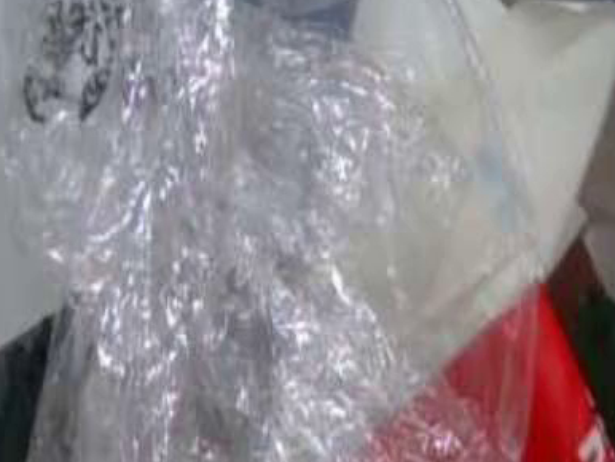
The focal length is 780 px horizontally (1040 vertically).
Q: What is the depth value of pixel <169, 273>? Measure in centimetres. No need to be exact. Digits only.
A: 11
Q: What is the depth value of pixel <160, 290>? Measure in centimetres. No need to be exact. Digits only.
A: 11
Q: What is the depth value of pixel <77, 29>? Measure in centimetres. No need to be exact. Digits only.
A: 12
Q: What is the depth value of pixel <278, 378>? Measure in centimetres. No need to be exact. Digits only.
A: 11
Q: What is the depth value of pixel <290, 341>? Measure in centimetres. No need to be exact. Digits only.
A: 12
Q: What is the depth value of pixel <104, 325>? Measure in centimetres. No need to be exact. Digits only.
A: 11
